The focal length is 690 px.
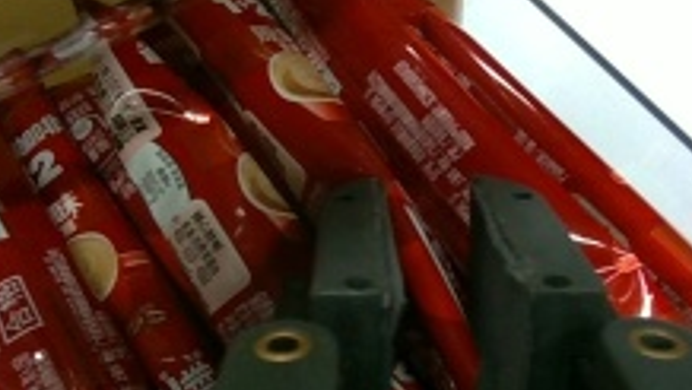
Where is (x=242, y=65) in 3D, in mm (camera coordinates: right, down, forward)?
(-18, -23, 122)

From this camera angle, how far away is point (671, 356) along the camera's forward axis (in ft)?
0.204

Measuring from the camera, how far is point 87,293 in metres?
0.111

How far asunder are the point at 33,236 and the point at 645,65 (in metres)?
0.178

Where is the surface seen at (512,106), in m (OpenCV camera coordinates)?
(0.028, -0.015, 0.116)

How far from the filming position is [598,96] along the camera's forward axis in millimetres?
202

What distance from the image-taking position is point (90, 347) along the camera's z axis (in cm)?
10.3

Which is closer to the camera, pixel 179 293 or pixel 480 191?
pixel 480 191

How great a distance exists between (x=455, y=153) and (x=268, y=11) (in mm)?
47

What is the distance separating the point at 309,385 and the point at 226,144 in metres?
0.064

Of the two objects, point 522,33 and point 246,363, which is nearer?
point 246,363

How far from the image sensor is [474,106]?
11.5 centimetres

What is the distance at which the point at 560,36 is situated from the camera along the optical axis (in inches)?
8.60

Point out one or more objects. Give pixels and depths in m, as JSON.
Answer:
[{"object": "red coffee sachets", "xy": [176, 220], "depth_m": 0.116}]

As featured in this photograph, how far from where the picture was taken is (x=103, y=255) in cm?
11.7

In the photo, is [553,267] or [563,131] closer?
[553,267]

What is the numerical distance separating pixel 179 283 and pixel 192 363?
1.6cm

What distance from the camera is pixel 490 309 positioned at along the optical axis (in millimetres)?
81
